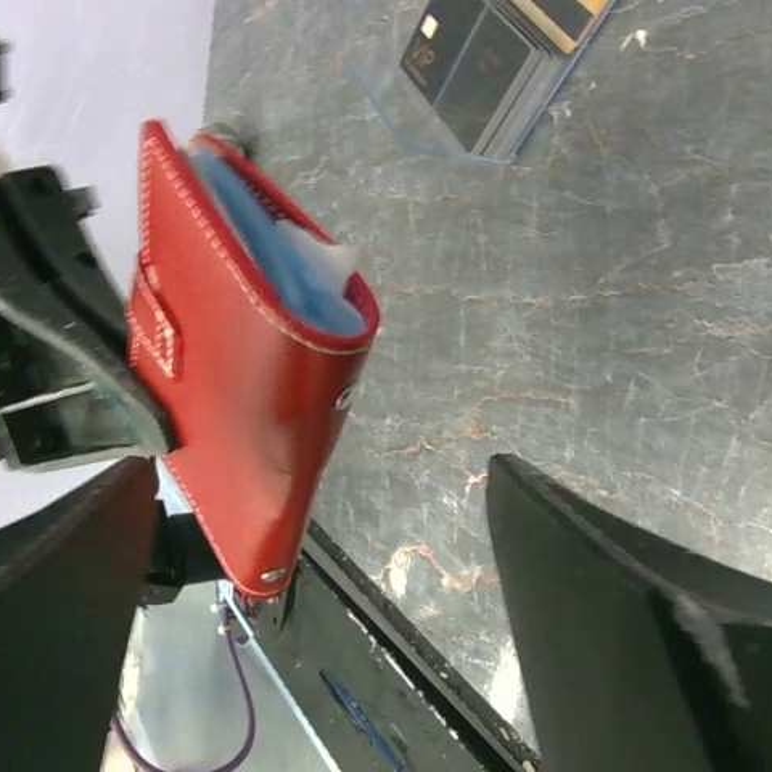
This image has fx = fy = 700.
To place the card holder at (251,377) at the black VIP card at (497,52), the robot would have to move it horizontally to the right in the image.
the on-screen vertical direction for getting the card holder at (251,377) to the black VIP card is up
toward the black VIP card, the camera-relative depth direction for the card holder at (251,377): farther
